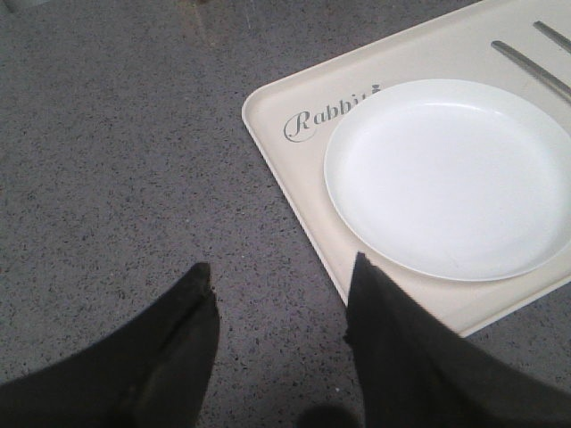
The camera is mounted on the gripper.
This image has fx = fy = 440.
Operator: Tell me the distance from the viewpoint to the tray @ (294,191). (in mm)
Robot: 348 millimeters
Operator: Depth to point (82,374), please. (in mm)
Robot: 68 millimeters
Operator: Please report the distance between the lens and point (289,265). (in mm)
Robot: 315 millimeters
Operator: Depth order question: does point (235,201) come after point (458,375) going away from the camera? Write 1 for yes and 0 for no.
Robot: 1
